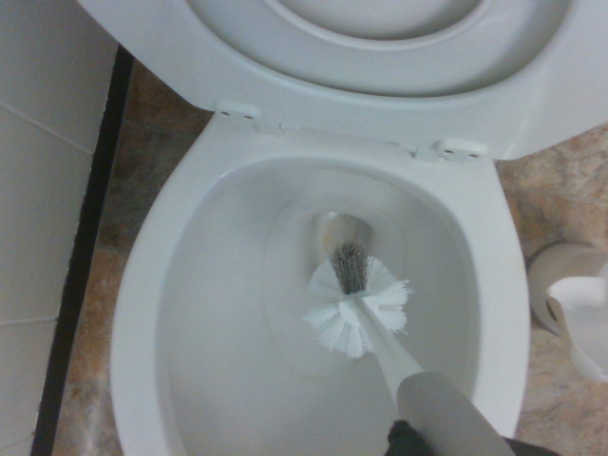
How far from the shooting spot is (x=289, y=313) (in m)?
0.692

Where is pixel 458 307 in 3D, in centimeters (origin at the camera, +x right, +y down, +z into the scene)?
(14.1, 7.8, 53.2)

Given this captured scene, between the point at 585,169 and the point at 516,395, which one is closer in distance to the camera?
the point at 516,395

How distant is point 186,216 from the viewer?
525 mm

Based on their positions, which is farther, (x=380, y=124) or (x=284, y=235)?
(x=284, y=235)

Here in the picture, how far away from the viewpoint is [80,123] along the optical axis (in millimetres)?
791

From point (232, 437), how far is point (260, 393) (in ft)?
0.205

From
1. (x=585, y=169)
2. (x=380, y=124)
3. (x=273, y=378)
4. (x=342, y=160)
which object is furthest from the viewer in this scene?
(x=585, y=169)

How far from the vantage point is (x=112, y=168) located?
909 millimetres

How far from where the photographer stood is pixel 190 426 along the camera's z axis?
541 mm

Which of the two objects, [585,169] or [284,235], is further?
[585,169]

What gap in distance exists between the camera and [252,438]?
1.931 feet

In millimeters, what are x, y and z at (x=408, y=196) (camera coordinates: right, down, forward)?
(108, -27, 597)

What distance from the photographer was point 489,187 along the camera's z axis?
510mm

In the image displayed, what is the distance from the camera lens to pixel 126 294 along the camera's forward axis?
51.2cm

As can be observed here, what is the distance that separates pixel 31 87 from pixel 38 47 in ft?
0.156

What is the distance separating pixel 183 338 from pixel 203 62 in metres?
0.273

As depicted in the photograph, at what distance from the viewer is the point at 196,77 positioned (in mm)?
448

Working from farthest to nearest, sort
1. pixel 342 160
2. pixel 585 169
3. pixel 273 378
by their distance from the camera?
pixel 585 169 → pixel 273 378 → pixel 342 160

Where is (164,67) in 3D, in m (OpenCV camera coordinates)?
(-0.108, -0.119, 0.444)

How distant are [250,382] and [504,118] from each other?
1.266 ft

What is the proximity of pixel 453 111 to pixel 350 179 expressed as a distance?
20.7 centimetres

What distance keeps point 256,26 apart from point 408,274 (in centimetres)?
36.2
